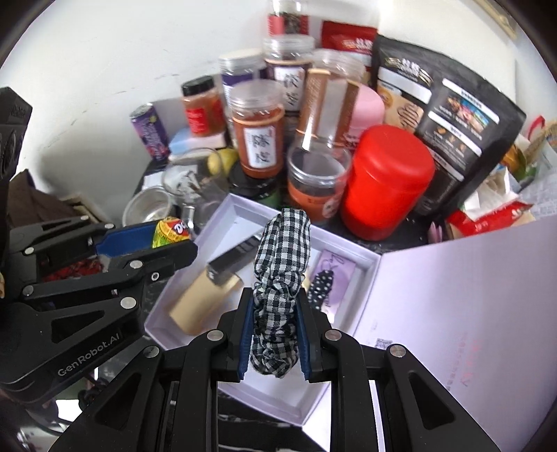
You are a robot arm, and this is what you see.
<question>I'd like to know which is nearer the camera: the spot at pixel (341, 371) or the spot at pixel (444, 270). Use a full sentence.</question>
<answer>Comparing how far the spot at pixel (341, 371) and the spot at pixel (444, 270) are from the camera, the nearer is the spot at pixel (341, 371).</answer>
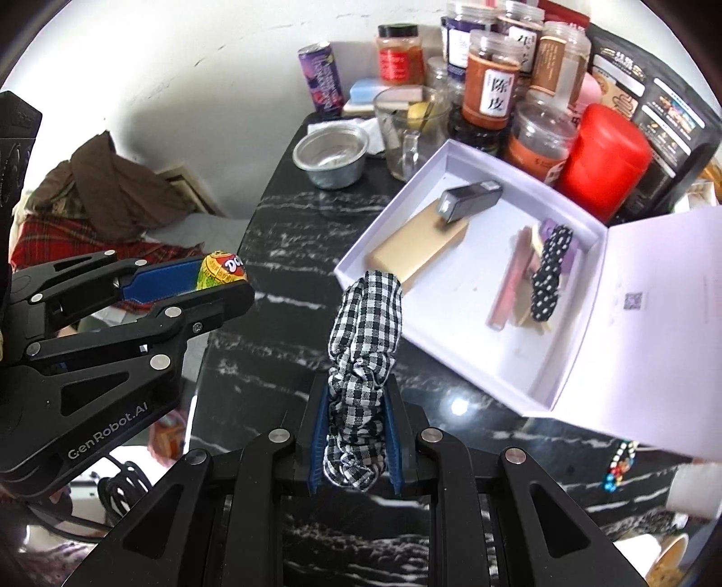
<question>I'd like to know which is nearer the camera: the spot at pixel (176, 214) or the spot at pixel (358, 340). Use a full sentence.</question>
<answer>Comparing how far the spot at pixel (176, 214) and the spot at pixel (358, 340) are from the camera, the nearer is the spot at pixel (358, 340).</answer>
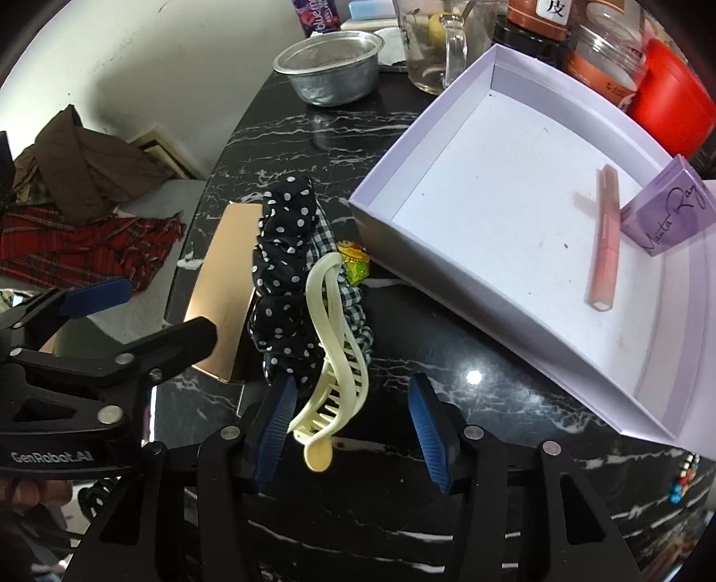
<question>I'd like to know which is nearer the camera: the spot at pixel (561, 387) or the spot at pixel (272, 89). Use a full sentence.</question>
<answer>Comparing how far the spot at pixel (561, 387) and the spot at pixel (272, 89) are from the camera, the nearer is the spot at pixel (561, 387).</answer>
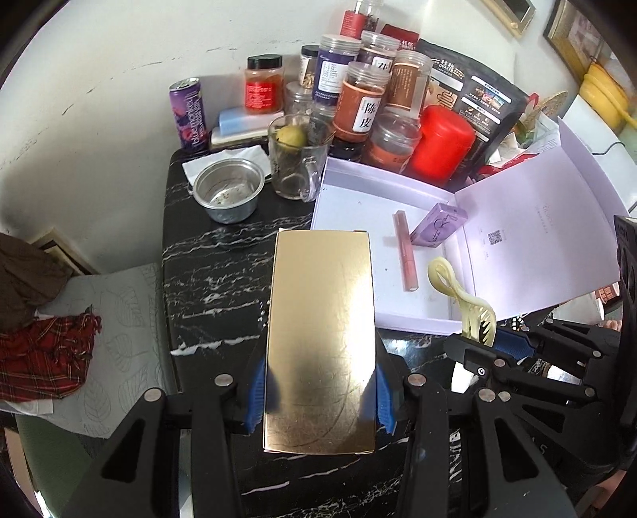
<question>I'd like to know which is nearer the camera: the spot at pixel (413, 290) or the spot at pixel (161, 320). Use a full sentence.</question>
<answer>Comparing how far the spot at pixel (413, 290) and the spot at pixel (161, 320) are from the camera, the nearer is the spot at pixel (413, 290).</answer>
